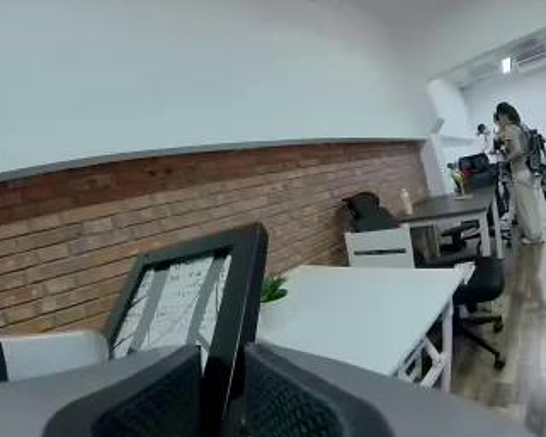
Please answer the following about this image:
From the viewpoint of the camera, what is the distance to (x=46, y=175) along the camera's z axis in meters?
0.723

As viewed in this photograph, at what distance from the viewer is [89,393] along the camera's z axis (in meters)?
0.053

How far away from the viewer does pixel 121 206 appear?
90.2cm

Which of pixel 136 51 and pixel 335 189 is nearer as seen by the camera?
pixel 136 51

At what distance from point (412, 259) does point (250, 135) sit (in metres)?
0.991

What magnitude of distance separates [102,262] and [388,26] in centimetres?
380.8

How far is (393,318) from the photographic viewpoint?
25.58 inches

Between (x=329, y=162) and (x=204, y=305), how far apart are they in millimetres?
1764

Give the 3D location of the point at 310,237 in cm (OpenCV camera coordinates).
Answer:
(22.3, 11.0, 154.9)

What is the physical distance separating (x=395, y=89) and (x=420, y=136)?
0.597 m

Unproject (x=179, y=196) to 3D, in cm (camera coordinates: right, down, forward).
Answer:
(-40.4, -9.9, 106.8)

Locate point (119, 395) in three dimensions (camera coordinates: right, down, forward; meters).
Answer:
(-0.042, 0.051, 0.056)

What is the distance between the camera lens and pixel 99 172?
0.858 metres

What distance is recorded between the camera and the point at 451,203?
2.079 meters

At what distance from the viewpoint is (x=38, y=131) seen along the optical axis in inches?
24.37

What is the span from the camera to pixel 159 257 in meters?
0.156

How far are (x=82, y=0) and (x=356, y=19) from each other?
2637mm

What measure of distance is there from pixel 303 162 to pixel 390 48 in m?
2.451

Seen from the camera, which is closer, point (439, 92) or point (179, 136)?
point (179, 136)

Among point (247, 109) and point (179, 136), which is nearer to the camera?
point (179, 136)

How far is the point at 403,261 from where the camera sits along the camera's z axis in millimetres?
1272

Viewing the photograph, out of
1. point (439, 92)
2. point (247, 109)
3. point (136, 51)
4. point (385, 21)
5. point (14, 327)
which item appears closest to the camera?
point (14, 327)

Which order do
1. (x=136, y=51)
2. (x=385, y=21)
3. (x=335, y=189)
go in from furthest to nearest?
(x=385, y=21), (x=335, y=189), (x=136, y=51)
